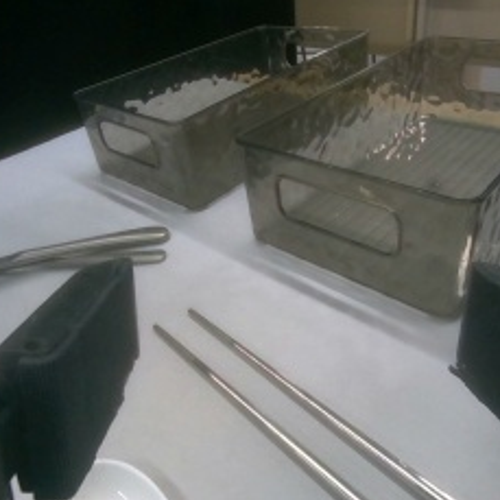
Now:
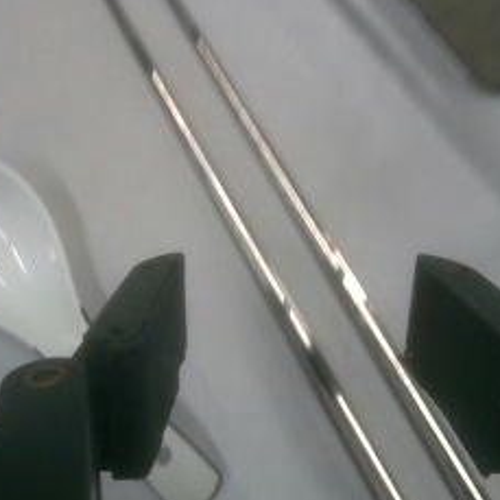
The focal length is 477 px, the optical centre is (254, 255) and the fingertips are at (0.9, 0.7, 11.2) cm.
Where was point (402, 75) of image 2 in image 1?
[386, 328]
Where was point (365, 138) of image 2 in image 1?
[380, 374]
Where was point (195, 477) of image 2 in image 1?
out of view
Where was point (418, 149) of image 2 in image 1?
[421, 370]
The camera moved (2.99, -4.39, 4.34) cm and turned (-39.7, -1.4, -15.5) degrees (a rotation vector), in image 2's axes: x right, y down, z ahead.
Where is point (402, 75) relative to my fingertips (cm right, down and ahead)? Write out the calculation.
Match in image 1: (386, 328)
Lens distortion: small
Without the rotation = (386, 328) rotated by (39.7, 1.4, 15.5) degrees = (438, 16)
Parallax in y = 16 - 75 = -59 px
Pixels from centre = 16 - 255 = -239 px
Depth = (focal length * move down - pixels from centre * move ahead) / parallax = (477 * (-4.39) - (-239) * 4.34) / (-59) = (-2094.03 - (-1037.26)) / (-59) = -1056.77 / (-59) = 17.9 cm
Right of the camera = (x - centre x) * depth / focal length = (402 - 254) * 17.9 / 477 = 5.6 cm
Down from the camera = (y - centre y) * depth / focal length = (75 - 255) * 17.9 / 477 = -6.8 cm
Offset = (right, down, depth) - fingertips = (5.6, -6.8, 17.9) - (0.9, 0.7, 11.2) = (4.7, -7.5, 6.7) cm
Would closing now pinch that exact spot? no
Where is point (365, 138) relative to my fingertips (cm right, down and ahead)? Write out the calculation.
Match in image 1: (380, 374)
Lens distortion: small
Without the rotation = (380, 374) rotated by (39.7, 1.4, 15.5) degrees = (409, 65)
Parallax in y = 65 - 138 = -73 px
Pixels from centre = 65 - 255 = -190 px
Depth = (focal length * move down - pixels from centre * move ahead) / parallax = (477 * (-4.39) - (-190) * 4.34) / (-73) = (-2094.03 - (-824.6)) / (-73) = -1269.43 / (-73) = 17.4 cm
Right of the camera = (x - centre x) * depth / focal length = (365 - 254) * 17.4 / 477 = 4.0 cm
Down from the camera = (y - centre y) * depth / focal length = (138 - 255) * 17.4 / 477 = -4.3 cm
Offset = (right, down, depth) - fingertips = (4.0, -4.3, 17.4) - (0.9, 0.7, 11.2) = (3.1, -5.0, 6.2) cm
Would closing now pinch that exact spot? no
